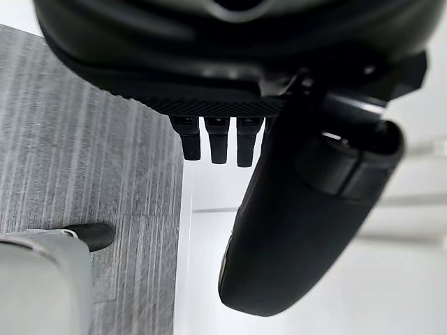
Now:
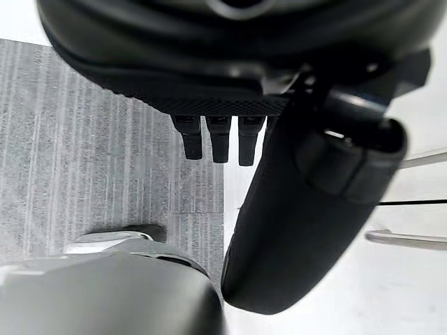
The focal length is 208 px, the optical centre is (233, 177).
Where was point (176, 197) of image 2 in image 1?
[129, 197]
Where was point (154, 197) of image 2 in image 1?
[104, 195]
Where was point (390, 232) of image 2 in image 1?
hidden
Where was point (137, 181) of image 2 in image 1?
[85, 177]
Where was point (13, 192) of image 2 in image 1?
out of view
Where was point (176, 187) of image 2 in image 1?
[129, 187]
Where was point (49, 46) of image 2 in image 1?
[2, 25]
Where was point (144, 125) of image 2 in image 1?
[100, 119]
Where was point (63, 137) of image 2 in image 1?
[3, 123]
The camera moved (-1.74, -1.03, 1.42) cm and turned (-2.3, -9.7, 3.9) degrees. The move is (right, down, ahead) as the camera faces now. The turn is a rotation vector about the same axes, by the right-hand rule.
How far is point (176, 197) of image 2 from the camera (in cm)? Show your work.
Match in image 1: (129, 197)
Lens distortion: small
Corrected for the turn = (129, 197) rotated by (2.3, 9.7, -3.9) degrees = (171, 193)
Disparity in x = 171 − 176 = -5 px, too small to triangulate
Estimated depth ≈ 60.3 cm
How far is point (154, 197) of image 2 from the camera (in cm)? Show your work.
Match in image 1: (104, 195)
Lens distortion: small
Corrected for the turn = (104, 195) rotated by (2.3, 9.7, -3.9) degrees = (150, 192)
Disparity in y = 192 − 197 = -5 px, too small to triangulate
Estimated depth ≈ 58.2 cm
